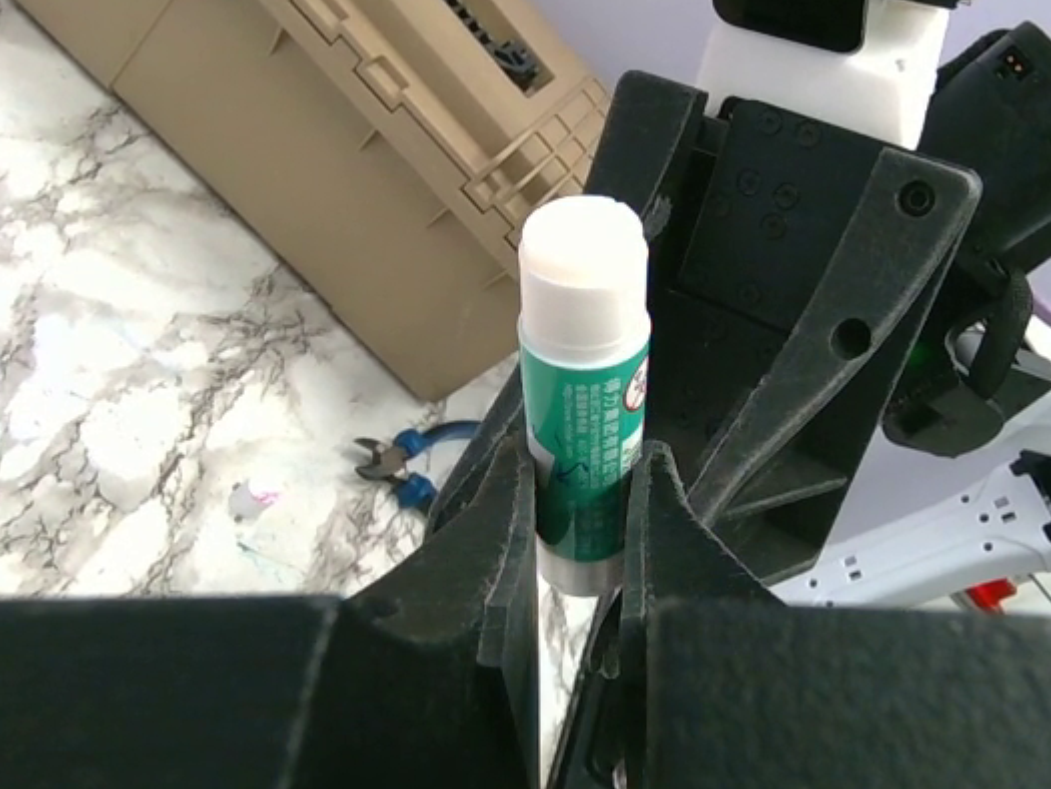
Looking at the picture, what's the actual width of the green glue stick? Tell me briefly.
Edge to edge, the green glue stick spans 1.8 cm.
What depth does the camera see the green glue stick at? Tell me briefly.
In this image, the depth of the green glue stick is roughly 10.3 cm.
